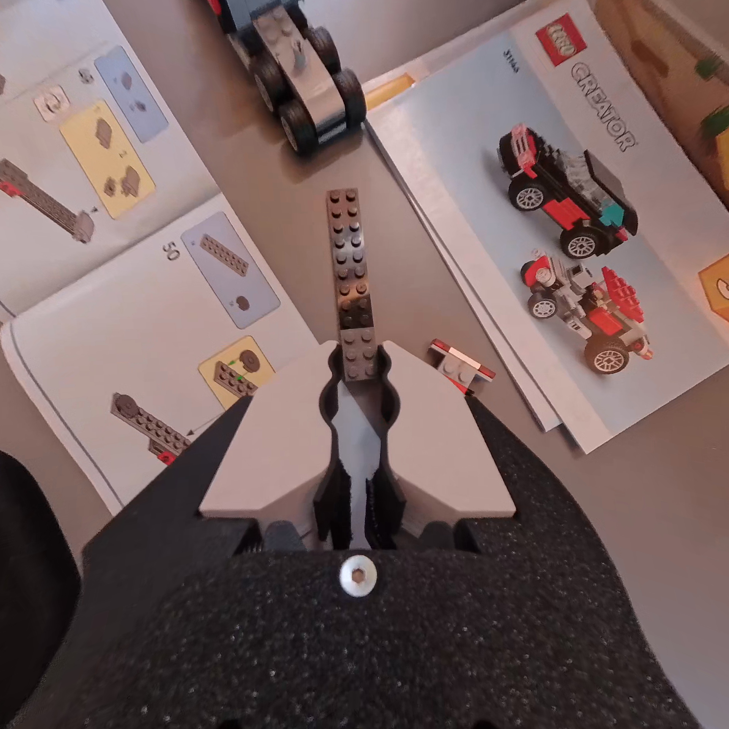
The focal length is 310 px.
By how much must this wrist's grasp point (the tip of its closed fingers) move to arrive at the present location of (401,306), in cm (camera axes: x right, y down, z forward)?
(2.0, -2.1, 0.8)

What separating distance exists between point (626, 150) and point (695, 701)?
0.263 meters

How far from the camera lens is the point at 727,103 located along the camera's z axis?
13.2cm

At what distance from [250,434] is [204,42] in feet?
0.691

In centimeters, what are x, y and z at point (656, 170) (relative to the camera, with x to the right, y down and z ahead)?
(14.6, -9.7, 15.3)

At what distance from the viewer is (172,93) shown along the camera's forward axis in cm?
15.9

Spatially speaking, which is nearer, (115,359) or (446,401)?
(446,401)

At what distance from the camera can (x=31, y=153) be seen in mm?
157

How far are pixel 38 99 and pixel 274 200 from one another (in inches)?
5.27

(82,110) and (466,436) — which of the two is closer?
(466,436)

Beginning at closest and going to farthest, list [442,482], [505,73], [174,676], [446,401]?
[174,676] < [442,482] < [446,401] < [505,73]

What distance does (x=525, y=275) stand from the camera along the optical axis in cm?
15.1

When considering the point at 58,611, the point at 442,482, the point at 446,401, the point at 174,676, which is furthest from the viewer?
the point at 58,611

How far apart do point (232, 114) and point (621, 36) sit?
197mm

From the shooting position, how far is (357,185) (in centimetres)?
15.7

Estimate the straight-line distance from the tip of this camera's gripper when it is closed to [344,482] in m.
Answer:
0.065

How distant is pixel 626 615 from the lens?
1.96 inches

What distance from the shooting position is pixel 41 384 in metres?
0.150

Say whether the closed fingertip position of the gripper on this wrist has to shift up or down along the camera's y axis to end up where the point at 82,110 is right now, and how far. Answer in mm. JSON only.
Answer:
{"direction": "up", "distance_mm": 123}

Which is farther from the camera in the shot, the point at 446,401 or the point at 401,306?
the point at 401,306

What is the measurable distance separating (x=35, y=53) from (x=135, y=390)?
18.5cm

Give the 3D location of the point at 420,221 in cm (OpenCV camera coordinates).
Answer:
(2.9, -7.3, 15.6)

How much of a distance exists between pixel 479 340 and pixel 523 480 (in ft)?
0.303

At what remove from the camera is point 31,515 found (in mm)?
139

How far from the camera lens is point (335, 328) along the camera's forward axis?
15.2 cm

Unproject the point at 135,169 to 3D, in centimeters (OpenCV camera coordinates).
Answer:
(-11.7, -9.9, 15.6)

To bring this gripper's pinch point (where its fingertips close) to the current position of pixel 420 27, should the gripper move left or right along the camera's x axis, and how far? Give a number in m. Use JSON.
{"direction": "right", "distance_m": 0.032}
